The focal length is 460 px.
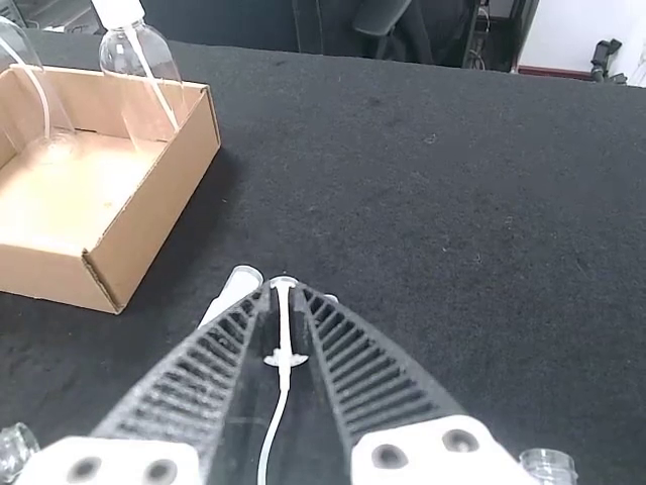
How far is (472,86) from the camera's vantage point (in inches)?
14.85

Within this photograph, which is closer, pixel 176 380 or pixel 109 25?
pixel 176 380

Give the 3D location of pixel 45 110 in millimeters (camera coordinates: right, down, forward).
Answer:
(-187, -87, 316)

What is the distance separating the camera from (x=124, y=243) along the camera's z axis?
0.236 meters

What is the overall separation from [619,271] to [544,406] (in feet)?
0.319

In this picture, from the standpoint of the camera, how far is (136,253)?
250 mm

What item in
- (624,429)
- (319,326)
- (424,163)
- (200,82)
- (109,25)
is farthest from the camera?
(200,82)

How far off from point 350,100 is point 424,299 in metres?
0.196

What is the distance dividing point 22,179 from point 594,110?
42.2 centimetres

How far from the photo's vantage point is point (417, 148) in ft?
1.076

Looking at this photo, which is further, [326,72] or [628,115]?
[326,72]

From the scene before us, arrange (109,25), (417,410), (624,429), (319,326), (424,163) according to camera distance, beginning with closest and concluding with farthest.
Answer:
1. (417,410)
2. (319,326)
3. (624,429)
4. (109,25)
5. (424,163)

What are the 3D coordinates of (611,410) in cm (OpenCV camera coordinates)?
(13.1, 7.7, 20.2)

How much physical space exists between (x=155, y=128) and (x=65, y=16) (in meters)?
2.125

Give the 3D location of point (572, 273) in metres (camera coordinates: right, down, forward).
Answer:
(0.140, 0.020, 0.251)

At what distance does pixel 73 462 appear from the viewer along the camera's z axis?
2.81 inches

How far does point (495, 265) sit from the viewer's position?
25.7cm

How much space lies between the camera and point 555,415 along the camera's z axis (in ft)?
0.661

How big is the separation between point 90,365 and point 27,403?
31 millimetres

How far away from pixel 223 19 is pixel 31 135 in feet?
1.111

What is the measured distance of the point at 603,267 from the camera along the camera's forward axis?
0.830 feet

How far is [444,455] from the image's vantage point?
7.5 centimetres

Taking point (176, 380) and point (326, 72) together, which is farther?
point (326, 72)
